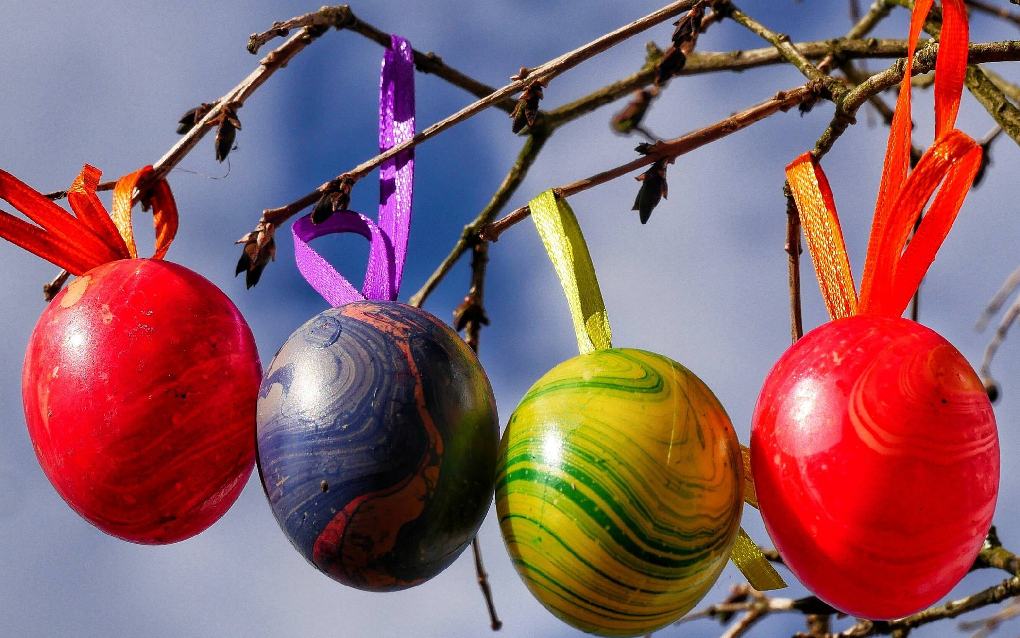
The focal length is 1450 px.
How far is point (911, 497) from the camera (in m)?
0.25
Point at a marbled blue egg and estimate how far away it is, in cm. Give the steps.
Location: (376, 444)
Endpoints: (364, 301), (391, 589)
Size in the image = √((391 - 364)² + (589 - 301)²) = 289 px
True size ≈ 5.3 cm
Depth = focal length × true size / size in the image = 1450 × 5.3 / 289 = 26.6 cm
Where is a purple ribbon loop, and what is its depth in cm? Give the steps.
Location: (390, 199)
Endpoints: (343, 303), (408, 42)
Size in the image = √((408 - 343)² + (303 - 42)²) = 269 px
True size ≈ 5.9 cm
Depth = focal length × true size / size in the image = 1450 × 5.9 / 269 = 31.8 cm
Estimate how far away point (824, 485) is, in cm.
24.9
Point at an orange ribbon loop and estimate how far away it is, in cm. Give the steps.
Location: (823, 235)
Endpoints: (801, 155), (845, 315)
Size in the image = √((845 - 801)² + (315 - 155)²) = 166 px
True size ≈ 3.2 cm
Depth = focal length × true size / size in the image = 1450 × 3.2 / 166 = 28.0 cm
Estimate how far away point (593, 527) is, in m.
0.25
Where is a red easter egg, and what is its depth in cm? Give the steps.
Location: (875, 463)
Endpoints: (861, 317), (890, 616)
Size in the image = √((890 - 861)² + (616 - 317)²) = 300 px
True size ≈ 5.2 cm
Depth = focal length × true size / size in the image = 1450 × 5.2 / 300 = 25.1 cm
